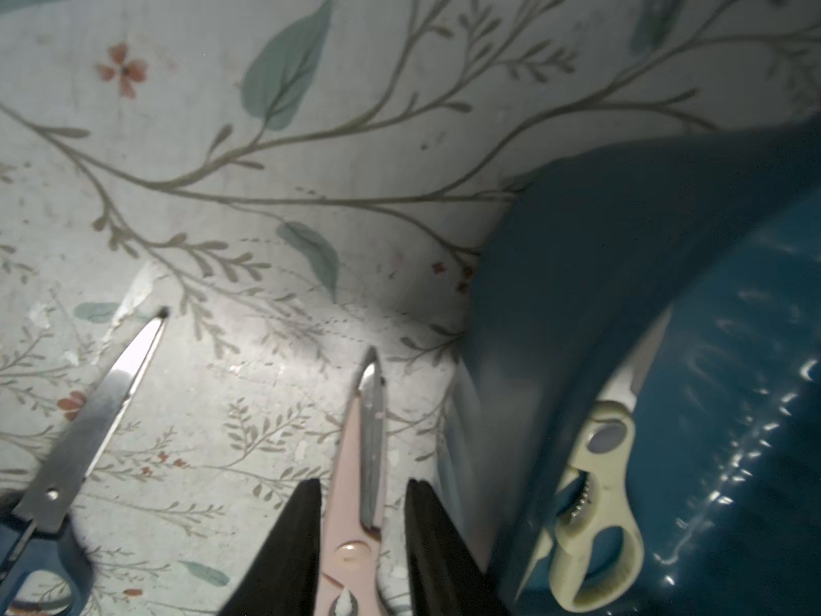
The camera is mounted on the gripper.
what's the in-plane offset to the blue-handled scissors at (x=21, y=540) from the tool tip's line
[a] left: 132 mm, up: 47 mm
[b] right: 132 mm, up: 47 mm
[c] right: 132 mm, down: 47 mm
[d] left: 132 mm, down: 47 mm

d

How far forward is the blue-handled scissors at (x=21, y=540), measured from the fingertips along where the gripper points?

16 mm

